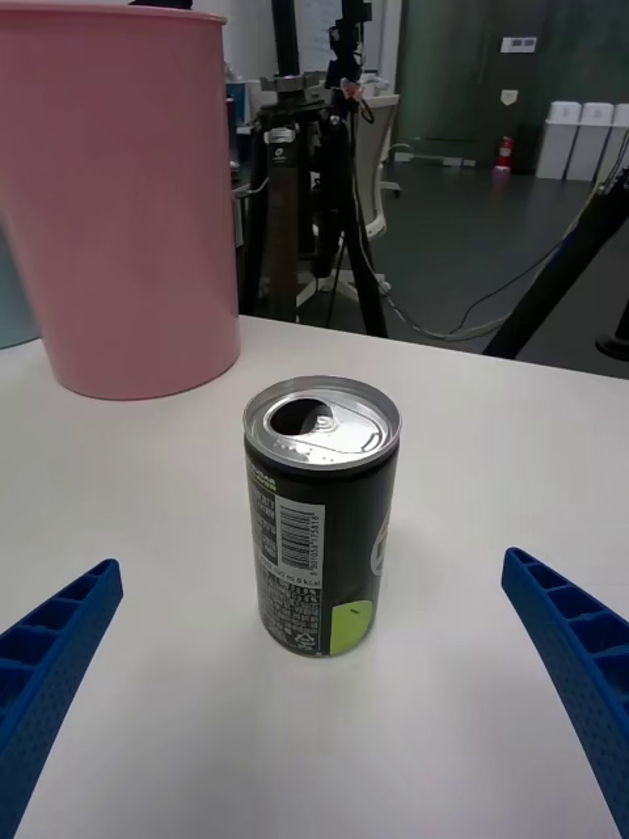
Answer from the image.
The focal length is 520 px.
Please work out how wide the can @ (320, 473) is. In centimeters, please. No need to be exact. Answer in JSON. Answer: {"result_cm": 5}
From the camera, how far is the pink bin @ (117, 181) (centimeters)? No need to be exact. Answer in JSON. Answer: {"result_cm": 28}
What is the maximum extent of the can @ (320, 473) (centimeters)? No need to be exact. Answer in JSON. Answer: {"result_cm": 11}
